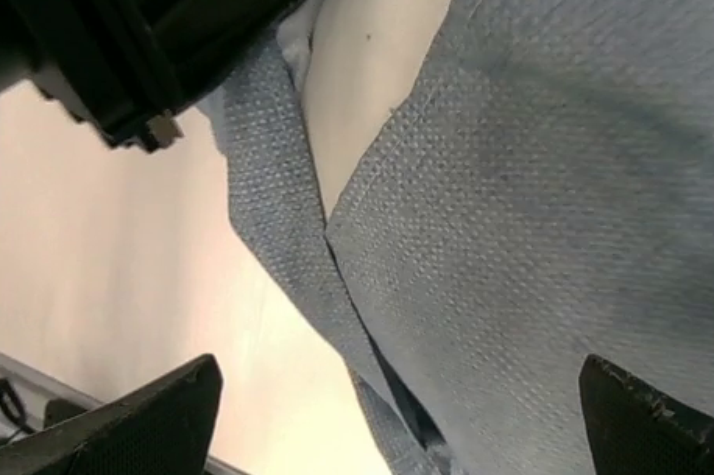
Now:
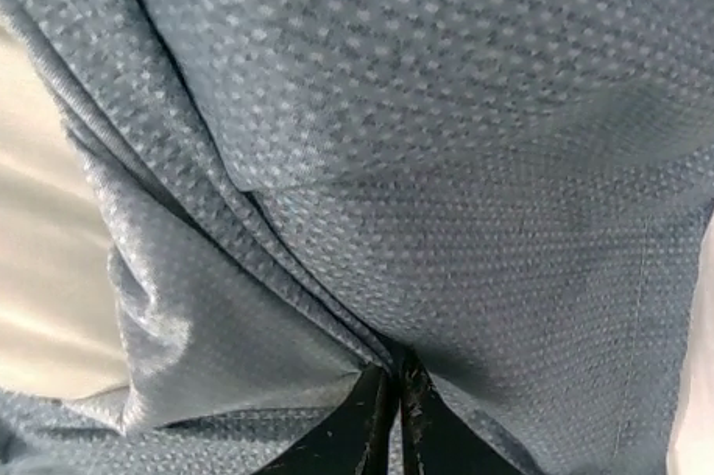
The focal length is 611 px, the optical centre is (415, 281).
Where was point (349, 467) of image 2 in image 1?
on the gripper
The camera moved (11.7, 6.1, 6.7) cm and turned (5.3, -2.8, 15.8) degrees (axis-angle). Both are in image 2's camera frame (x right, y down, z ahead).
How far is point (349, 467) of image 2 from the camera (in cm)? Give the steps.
In image 1: it moves with the camera, so can't triangulate
Depth: about 8.2 cm
